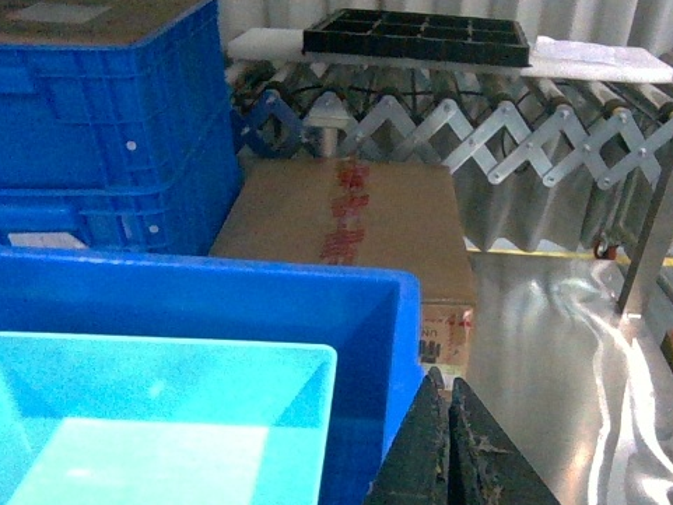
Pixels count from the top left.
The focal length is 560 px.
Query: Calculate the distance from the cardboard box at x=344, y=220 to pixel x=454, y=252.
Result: 18.3 centimetres
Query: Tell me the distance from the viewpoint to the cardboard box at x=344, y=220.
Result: 89.5 centimetres
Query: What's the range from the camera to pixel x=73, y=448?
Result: 52.7 centimetres
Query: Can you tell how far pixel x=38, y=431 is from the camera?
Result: 54.1 centimetres
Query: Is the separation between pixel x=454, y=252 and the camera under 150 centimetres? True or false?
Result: True
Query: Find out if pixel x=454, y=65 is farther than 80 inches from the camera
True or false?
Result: False
